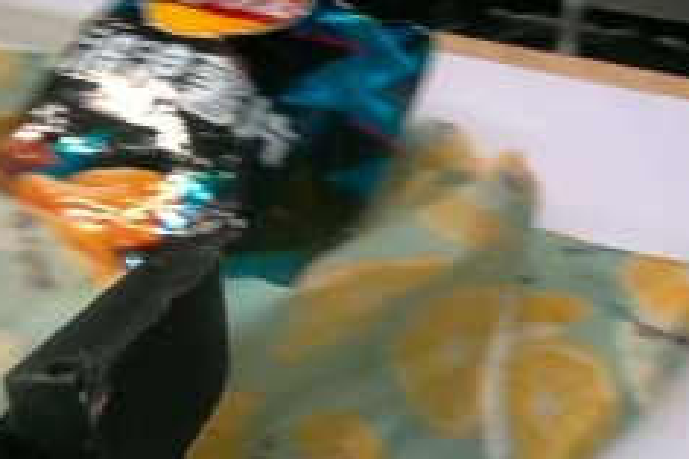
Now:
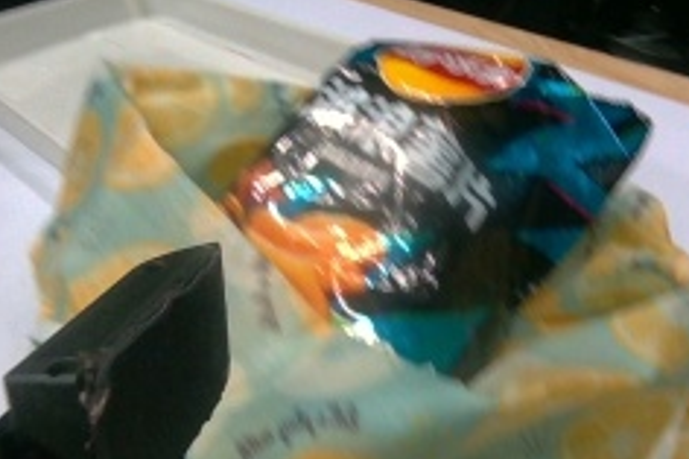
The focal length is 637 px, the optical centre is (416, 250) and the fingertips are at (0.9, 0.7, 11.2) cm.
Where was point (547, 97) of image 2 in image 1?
[331, 26]
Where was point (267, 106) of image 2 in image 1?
[24, 76]
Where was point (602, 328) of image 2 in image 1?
[408, 221]
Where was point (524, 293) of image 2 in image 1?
[340, 237]
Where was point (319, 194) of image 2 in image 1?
[93, 150]
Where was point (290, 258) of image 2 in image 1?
[65, 218]
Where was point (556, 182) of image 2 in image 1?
[354, 115]
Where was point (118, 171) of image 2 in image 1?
out of view
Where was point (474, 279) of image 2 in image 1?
[284, 221]
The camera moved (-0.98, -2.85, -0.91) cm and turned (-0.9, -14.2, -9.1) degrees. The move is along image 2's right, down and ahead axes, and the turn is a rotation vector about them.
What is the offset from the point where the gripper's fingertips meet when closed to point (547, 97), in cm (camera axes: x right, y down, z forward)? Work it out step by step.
In image 1: (331, 26)
Lens distortion: small
With the camera's turn undone = (331, 26) rotated by (0.9, 14.2, 9.1) degrees = (527, 15)
Parallax in y = 15 − 97 = -82 px
Pixels from centre = 15 − 250 = -235 px
Depth = (focal length × move down − pixels from centre × move ahead) / parallax = (637 × (-2.85) − (-235) × (-0.91)) / (-82) = (-1815.45 − 213.85) / (-82) = -2029.3 / (-82) = 24.7 cm
Right of the camera = (x − centre x) × depth / focal length = (547 − 416) × 24.7 / 637 = 5.1 cm
Down from the camera = (y − centre y) × depth / focal length = (97 − 250) × 24.7 / 637 = -5.9 cm
From the fingertips = (right, down, depth) − fingertips = (5.1, -5.9, 24.7) − (0.9, 0.7, 11.2) = (4.2, -6.6, 13.5) cm
Would the fingertips close on that exact spot? no
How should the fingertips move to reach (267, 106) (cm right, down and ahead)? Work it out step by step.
In image 1: (24, 76)
Lens distortion: small
With the camera's turn undone = (24, 76) rotated by (0.9, 14.2, 9.1) degrees = (243, 41)
Parallax in y = 41 − 106 = -65 px
Pixels from centre = 41 − 250 = -209 px
Depth = (focal length × move down − pixels from centre × move ahead) / parallax = (637 × (-2.85) − (-209) × (-0.91)) / (-65) = (-1815.45 − 190.19) / (-65) = -2005.64 / (-65) = 30.9 cm
Right of the camera = (x − centre x) × depth / focal length = (267 − 416) × 30.9 / 637 = -7.2 cm
Down from the camera = (y − centre y) × depth / focal length = (106 − 250) × 30.9 / 637 = -7.0 cm
From the fingertips = (right, down, depth) − fingertips = (-7.2, -7.0, 30.9) − (0.9, 0.7, 11.2) = (-8.1, -7.7, 19.7) cm
Would the fingertips close on that exact spot? no
